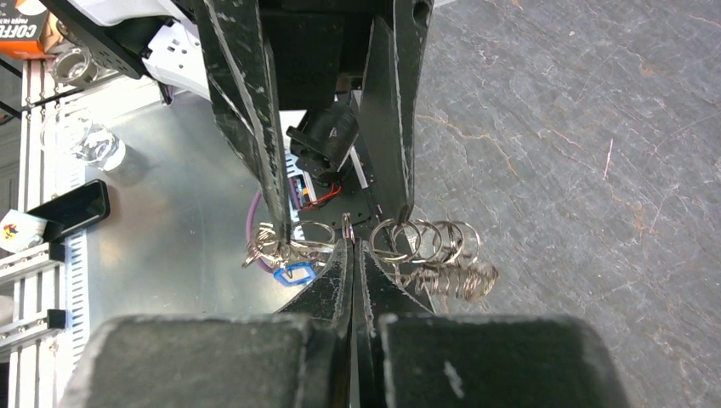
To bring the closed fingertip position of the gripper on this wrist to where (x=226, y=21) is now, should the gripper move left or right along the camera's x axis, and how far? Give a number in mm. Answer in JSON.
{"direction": "left", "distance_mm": 42}

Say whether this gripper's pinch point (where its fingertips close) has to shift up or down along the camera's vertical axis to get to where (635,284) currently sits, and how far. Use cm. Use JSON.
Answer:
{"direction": "down", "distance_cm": 8.5}

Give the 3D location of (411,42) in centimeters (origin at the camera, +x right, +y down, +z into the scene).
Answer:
(2.0, -6.2, 14.1)

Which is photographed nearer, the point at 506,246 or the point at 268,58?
the point at 268,58

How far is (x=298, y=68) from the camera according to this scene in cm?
17.1

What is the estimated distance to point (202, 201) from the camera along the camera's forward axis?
59.1 cm

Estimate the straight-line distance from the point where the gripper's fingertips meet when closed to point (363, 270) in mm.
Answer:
41

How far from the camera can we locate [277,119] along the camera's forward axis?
13.0cm

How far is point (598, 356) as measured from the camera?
0.104ft

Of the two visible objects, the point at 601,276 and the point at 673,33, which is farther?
the point at 673,33

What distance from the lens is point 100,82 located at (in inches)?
28.08

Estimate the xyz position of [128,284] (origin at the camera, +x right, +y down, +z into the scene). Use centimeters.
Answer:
(-35.5, 12.3, 56.1)

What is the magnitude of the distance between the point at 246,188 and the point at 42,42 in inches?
21.45

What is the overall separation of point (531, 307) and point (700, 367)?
0.191 m

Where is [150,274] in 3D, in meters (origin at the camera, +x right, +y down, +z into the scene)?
(-0.320, 0.108, 0.560)

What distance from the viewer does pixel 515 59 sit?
0.602m

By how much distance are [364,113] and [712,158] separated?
590 millimetres

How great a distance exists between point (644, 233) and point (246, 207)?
1.857 ft

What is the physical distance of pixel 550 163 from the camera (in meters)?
0.534

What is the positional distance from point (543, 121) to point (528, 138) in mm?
38

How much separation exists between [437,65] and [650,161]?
34.5cm

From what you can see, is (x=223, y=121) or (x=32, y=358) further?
(x=32, y=358)

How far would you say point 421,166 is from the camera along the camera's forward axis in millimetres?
561

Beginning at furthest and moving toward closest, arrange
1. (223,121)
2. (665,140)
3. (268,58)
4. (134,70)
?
(665,140) > (134,70) > (223,121) > (268,58)

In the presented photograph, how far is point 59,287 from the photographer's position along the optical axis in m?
0.574

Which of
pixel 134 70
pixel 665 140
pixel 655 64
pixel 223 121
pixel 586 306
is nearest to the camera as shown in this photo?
pixel 223 121

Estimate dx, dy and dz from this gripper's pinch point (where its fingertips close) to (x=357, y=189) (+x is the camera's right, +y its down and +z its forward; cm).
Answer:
(0.0, -4.0, 40.8)
